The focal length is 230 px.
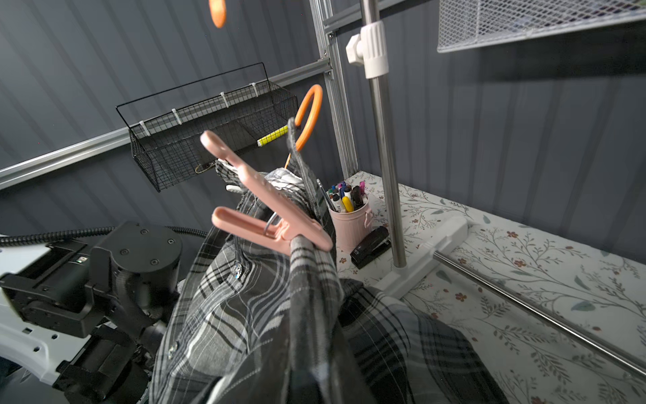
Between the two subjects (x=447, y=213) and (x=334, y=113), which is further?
(x=334, y=113)

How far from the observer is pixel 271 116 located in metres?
0.684

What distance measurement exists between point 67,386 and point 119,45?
0.589 metres

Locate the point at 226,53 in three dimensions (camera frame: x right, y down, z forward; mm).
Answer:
(-229, -360, 603)

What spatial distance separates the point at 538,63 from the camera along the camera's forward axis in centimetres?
36.3

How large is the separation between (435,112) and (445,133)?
0.053 meters

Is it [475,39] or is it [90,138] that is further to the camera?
[90,138]

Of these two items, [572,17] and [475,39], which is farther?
[475,39]

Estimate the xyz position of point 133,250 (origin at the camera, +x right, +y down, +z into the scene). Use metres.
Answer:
(-0.159, 0.043, 0.200)

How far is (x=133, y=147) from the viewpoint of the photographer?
478 mm

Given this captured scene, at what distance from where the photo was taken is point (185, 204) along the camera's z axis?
25.80 inches

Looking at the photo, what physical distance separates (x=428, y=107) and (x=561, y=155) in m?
0.257

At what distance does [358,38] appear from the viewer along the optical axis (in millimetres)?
270

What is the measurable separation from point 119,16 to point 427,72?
0.683m

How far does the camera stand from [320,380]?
0.061 metres

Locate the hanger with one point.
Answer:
[316,104]

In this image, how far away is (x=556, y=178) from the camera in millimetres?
408

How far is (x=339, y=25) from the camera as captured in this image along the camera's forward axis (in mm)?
647
